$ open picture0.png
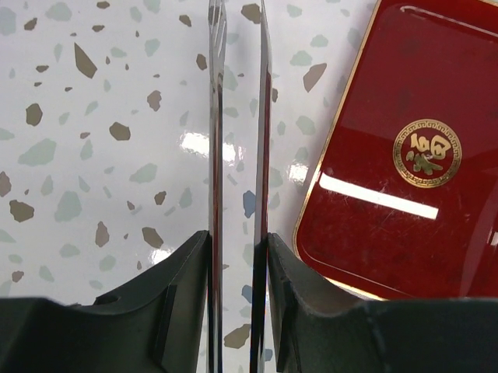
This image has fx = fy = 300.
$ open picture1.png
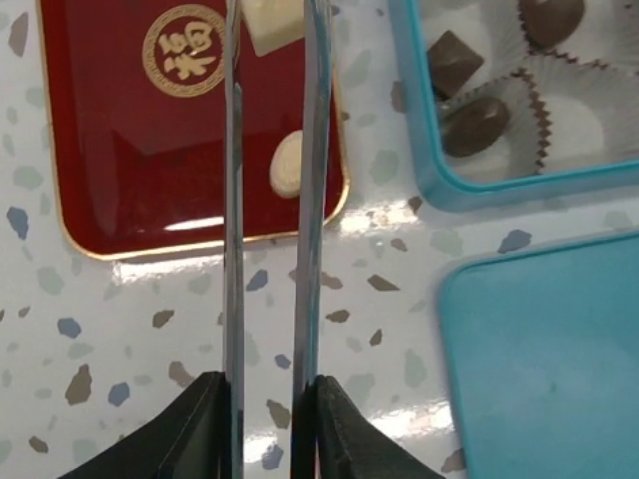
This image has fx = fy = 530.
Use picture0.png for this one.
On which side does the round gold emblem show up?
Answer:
right
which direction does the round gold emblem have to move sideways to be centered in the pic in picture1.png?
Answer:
right
